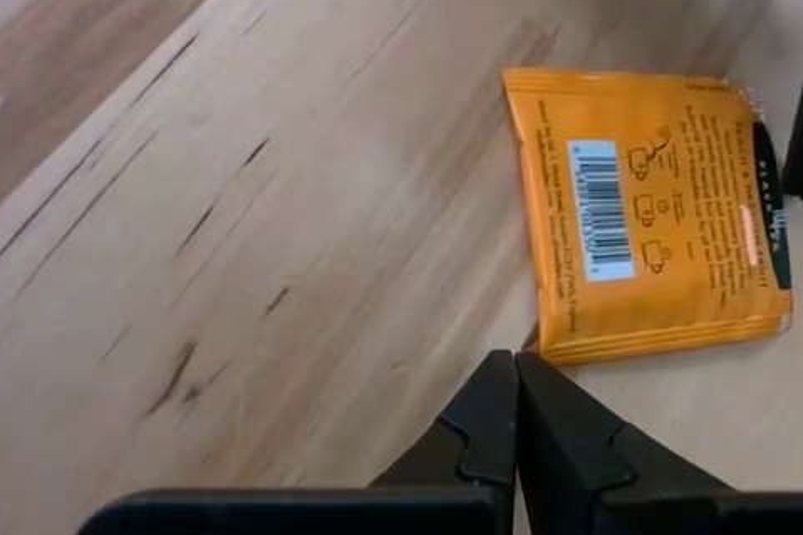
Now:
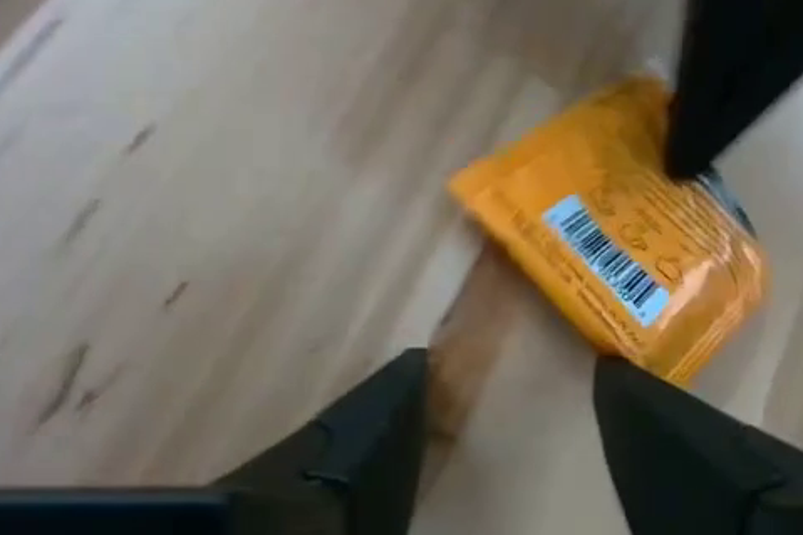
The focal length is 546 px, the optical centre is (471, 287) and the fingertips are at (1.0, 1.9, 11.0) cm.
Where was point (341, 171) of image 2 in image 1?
[435, 194]
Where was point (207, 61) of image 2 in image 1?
[319, 83]
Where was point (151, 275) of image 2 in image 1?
[256, 281]
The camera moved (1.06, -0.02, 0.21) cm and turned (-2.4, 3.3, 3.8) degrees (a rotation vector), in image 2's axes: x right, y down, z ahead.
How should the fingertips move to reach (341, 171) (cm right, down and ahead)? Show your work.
Same point in image 1: (435, 194)
Lens distortion: small
With the camera's turn undone = (435, 194) rotated by (2.4, -3.3, -3.8) degrees = (396, 173)
Disparity in x = 396 − 341 = 55 px
Pixels from centre = 396 − 471 = -75 px
Depth = (focal length × move right − pixels from centre × move ahead) / disparity = (546 × 1.06 − (-75) × 0.21) / 55 = (578.76 − (-15.75)) / 55 = 594.51 / 55 = 10.8 cm
Right of the camera = (x − centre x) × depth / focal length = (341 − 471) × 10.8 / 546 = -2.6 cm
Down from the camera = (y − centre y) × depth / focal length = (171 − 287) × 10.8 / 546 = -2.3 cm
Offset = (right, down, depth) − fingertips = (-2.6, -2.3, 10.8) − (1.0, 1.9, 11.0) = (-3.6, -4.2, -0.2) cm
Would the fingertips close on that exact spot? no
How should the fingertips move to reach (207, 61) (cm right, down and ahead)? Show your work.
Same point in image 1: (319, 83)
Lens distortion: small
With the camera's turn undone = (319, 83) rotated by (2.4, -3.3, -3.8) degrees = (267, 64)
Disparity in x = 267 − 207 = 60 px
Pixels from centre = 267 − 471 = -204 px
Depth = (focal length × move right − pixels from centre × move ahead) / disparity = (546 × 1.06 − (-204) × 0.21) / 60 = (578.76 − (-42.84)) / 60 = 621.6 / 60 = 10.4 cm
Right of the camera = (x − centre x) × depth / focal length = (207 − 471) × 10.4 / 546 = -5.0 cm
Down from the camera = (y − centre y) × depth / focal length = (61 − 287) × 10.4 / 546 = -4.3 cm
Offset = (right, down, depth) − fingertips = (-5.0, -4.3, 10.4) − (1.0, 1.9, 11.0) = (-6.0, -6.2, -0.6) cm
Would the fingertips close on that exact spot? no
